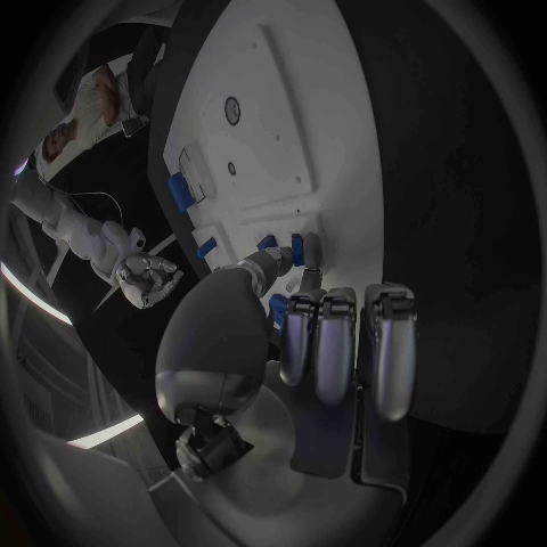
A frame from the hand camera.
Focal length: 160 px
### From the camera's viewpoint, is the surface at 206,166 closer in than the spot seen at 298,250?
nope

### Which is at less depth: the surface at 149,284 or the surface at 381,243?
the surface at 381,243

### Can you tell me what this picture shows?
A wide-angle view from a robot's wrist shows its grey fingers over a pale work surface with several blue objects, while another robot arm and a person in a light shirt appear off to the left.

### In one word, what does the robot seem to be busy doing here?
Manipulation

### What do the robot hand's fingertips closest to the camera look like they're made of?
Shiny grey metal or plastic

